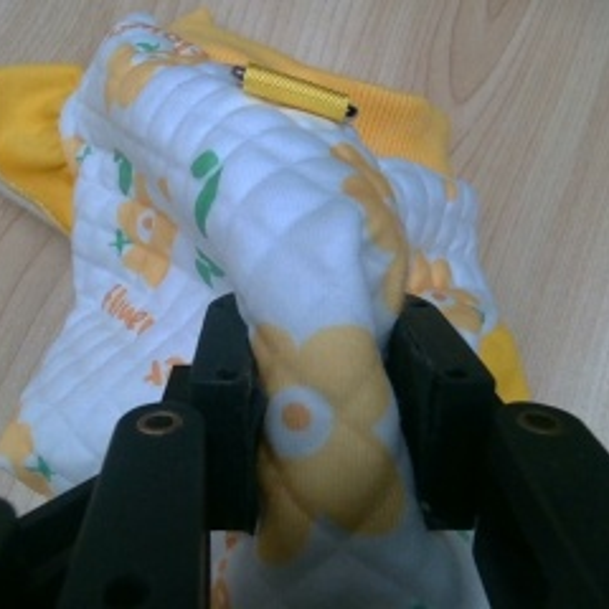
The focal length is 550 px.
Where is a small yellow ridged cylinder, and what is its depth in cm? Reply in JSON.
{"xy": [272, 85], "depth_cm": 11.4}
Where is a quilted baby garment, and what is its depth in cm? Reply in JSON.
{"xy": [219, 194], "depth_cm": 9.7}
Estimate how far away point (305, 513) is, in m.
0.078
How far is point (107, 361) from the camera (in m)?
0.139
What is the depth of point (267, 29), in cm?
20.4
